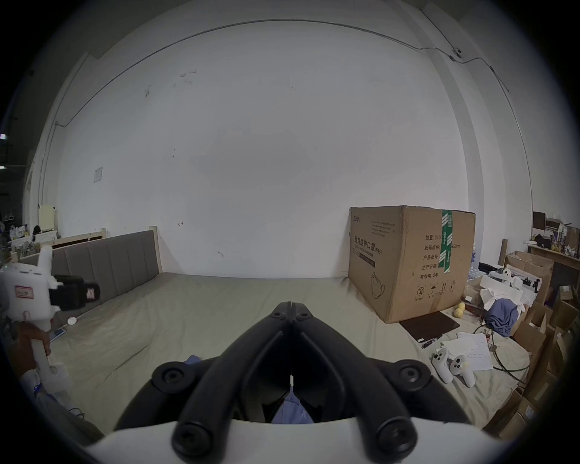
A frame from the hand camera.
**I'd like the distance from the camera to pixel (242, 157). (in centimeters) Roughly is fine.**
109 cm

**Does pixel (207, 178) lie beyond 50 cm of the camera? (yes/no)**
Yes

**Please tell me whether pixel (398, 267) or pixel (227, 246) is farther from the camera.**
Pixel (227, 246)

